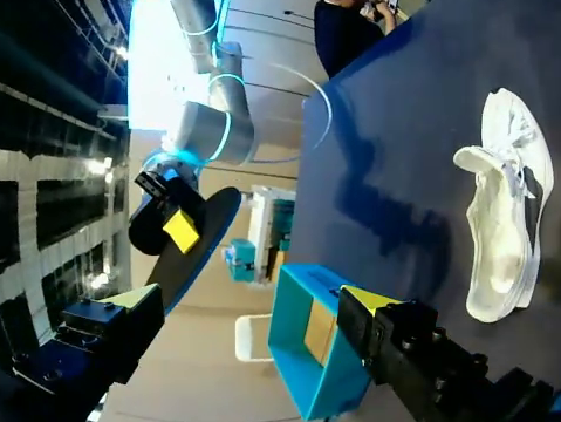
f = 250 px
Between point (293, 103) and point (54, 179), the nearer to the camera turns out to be point (293, 103).
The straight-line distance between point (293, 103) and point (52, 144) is 4.30 meters.
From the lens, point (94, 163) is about 4.42 meters away.
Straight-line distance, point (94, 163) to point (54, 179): 1.34 meters.
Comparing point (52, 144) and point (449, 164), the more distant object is point (52, 144).
